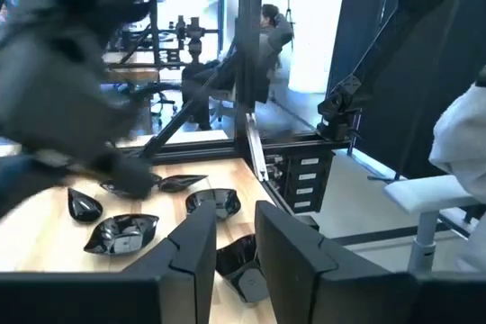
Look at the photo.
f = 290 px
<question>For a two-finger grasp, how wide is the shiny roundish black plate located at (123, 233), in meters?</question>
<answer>about 0.087 m</answer>
